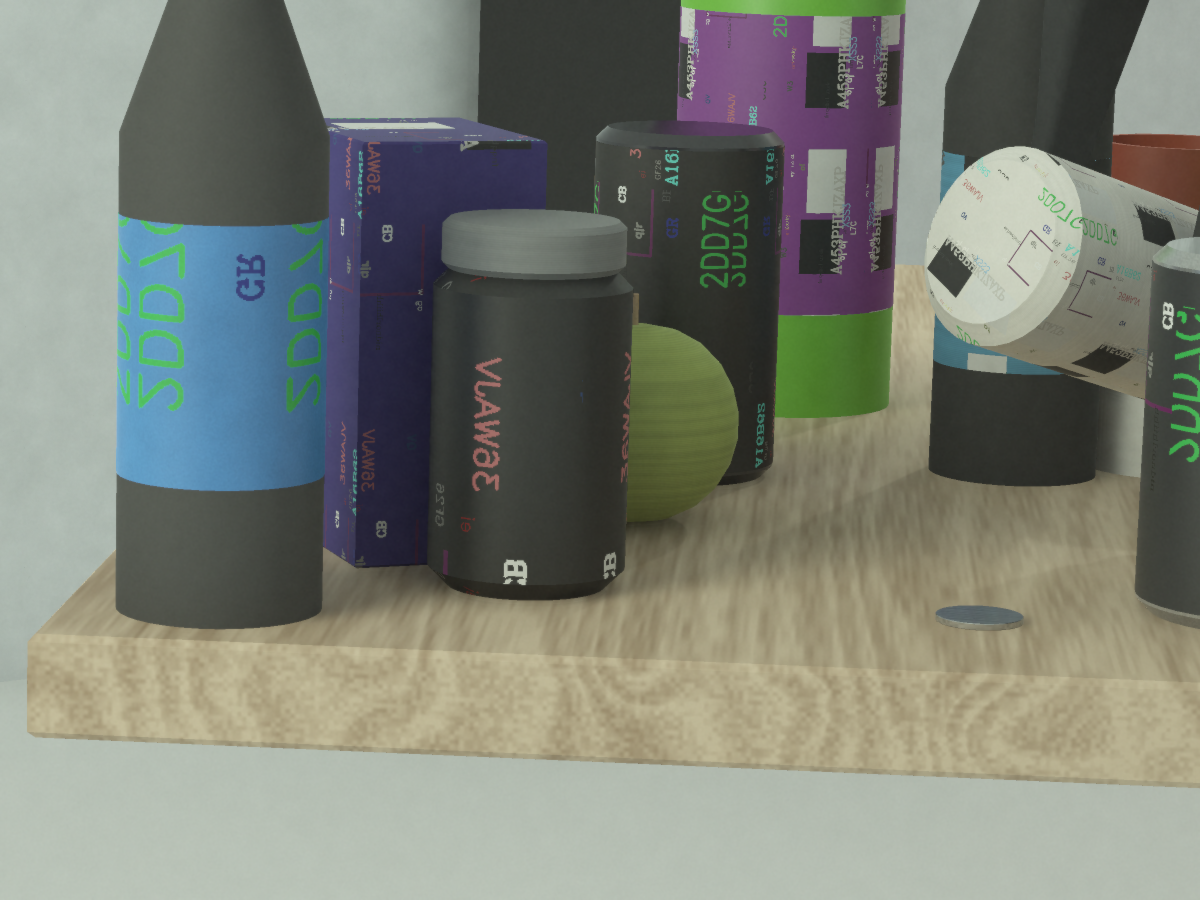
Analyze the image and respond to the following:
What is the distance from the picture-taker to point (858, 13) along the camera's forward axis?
4.799 ft

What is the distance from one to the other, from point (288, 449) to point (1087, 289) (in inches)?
10.47

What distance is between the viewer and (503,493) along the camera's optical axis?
44.36 inches

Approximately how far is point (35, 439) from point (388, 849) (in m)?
0.79

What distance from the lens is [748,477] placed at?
4.396 feet

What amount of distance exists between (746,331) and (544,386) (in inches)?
8.52

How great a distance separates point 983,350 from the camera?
4.415 feet

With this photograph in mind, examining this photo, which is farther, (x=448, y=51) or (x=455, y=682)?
(x=448, y=51)

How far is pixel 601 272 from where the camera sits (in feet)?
3.69

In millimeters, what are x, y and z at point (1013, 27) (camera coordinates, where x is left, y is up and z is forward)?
(-144, 147, 1332)

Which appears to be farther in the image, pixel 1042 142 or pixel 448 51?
pixel 448 51

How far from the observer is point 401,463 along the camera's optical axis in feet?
3.86

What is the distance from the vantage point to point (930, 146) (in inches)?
182.77

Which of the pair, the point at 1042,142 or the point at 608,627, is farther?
the point at 1042,142

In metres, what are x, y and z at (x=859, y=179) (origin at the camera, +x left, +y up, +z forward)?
(-0.100, 0.104, 1.476)

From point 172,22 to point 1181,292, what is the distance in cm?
30.1

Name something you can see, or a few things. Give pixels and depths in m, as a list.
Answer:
- coin (979, 618): 1.122 m

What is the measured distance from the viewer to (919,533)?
1.26 m
